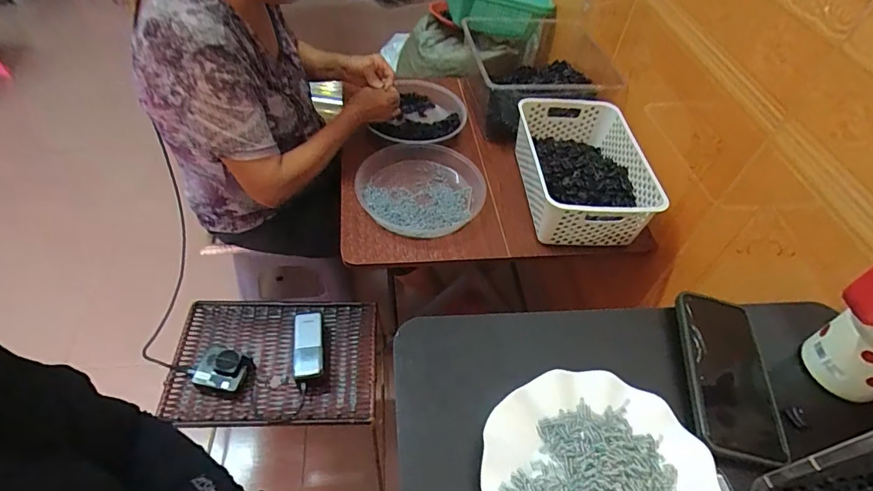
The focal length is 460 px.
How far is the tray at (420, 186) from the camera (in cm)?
86.3
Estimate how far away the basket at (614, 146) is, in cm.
87.3
